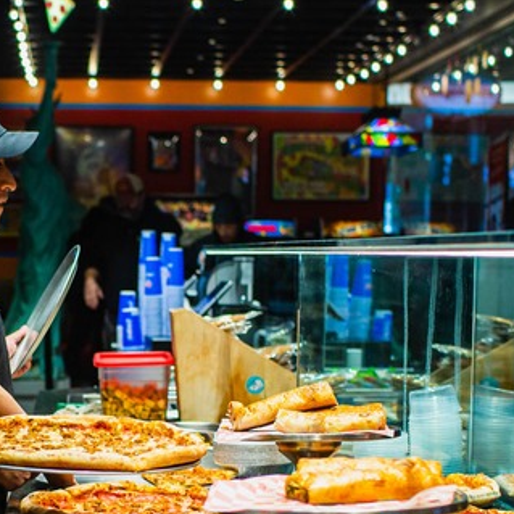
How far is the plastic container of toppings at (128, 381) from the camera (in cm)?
419.1
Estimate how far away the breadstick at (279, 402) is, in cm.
299.6
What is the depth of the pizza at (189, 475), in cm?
342.0
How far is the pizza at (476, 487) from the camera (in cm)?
316.3
